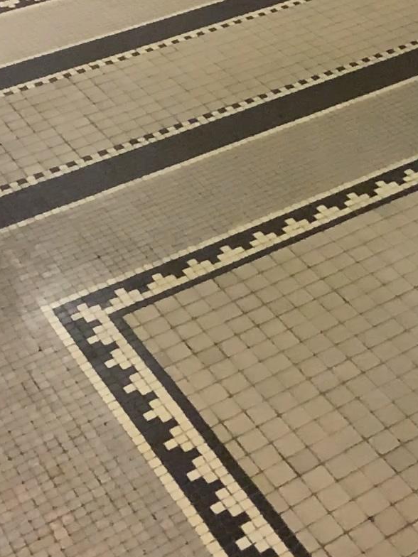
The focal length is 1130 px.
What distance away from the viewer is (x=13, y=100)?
116 inches

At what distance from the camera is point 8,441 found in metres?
1.98

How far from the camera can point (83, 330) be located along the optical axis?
2198mm

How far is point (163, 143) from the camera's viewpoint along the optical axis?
2.70 m

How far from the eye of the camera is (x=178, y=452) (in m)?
1.93

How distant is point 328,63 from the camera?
2.96 metres

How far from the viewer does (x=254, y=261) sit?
90.9 inches

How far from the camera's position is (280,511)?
5.93ft

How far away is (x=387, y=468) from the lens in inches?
72.6
